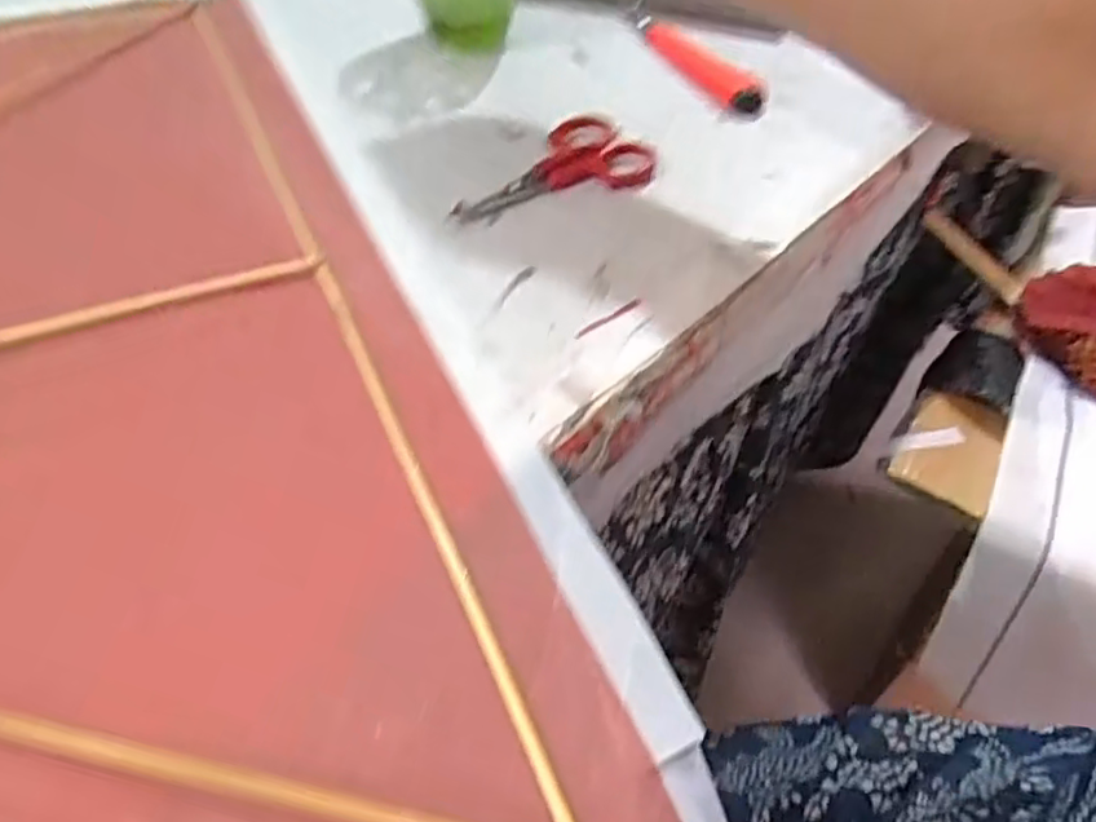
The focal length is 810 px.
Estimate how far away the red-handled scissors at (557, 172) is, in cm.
44.7
